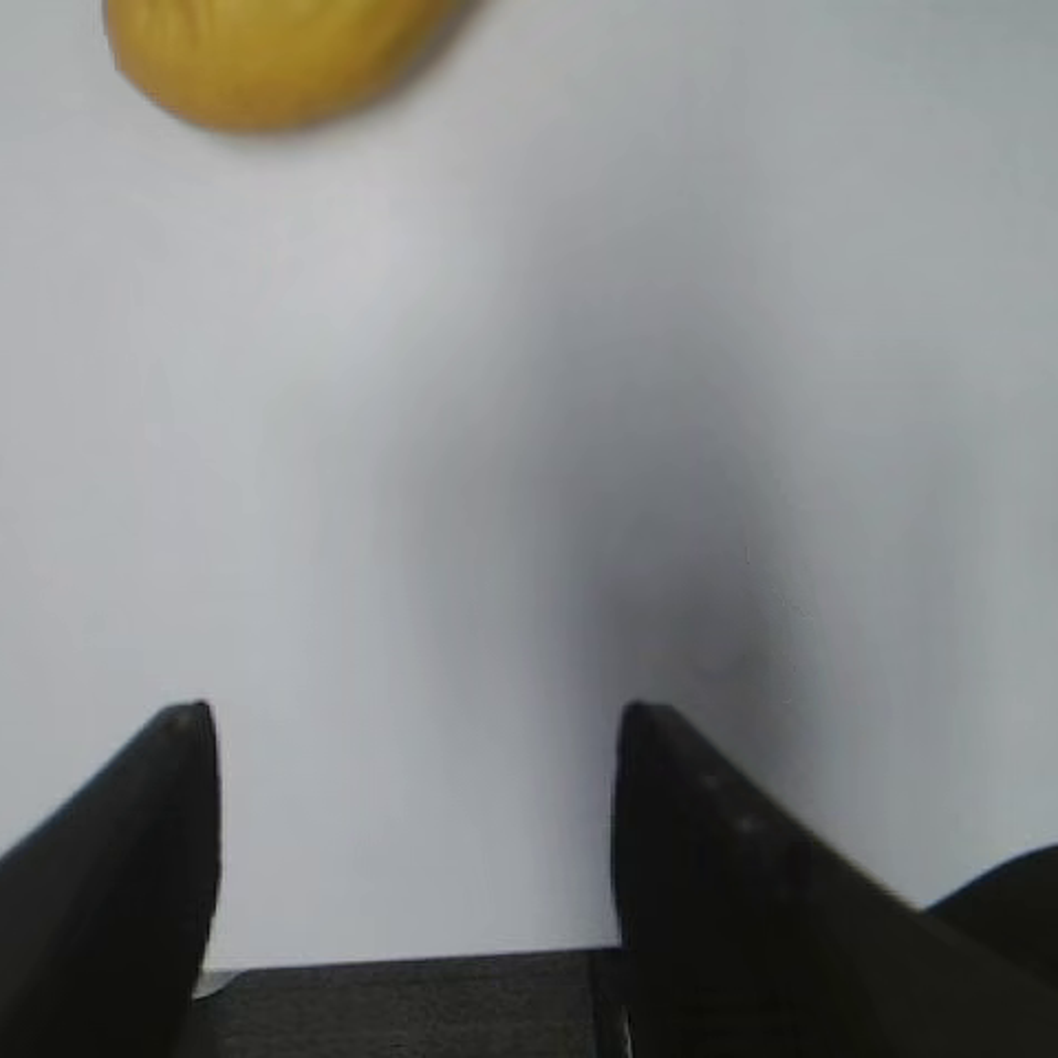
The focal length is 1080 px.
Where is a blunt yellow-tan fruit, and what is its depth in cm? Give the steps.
Pixel: (230, 65)
Endpoints: (120, 66), (408, 66)
Span in pixels = 408 - 120 = 288 px
True span ≈ 6.0 cm
Depth = focal length * true span / span in pixels = 1080 * 6.0 / 288 = 22.5 cm
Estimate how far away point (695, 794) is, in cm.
9.6
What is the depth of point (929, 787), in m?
0.295
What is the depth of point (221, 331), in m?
0.279
